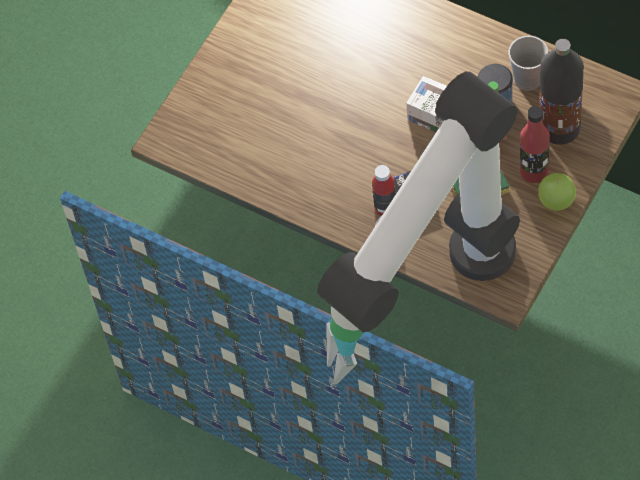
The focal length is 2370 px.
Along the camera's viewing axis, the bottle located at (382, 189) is 4.85m out.
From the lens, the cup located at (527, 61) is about 5.07m away.
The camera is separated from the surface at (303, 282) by 5.76m.
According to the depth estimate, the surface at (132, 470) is 5.55m from the camera.
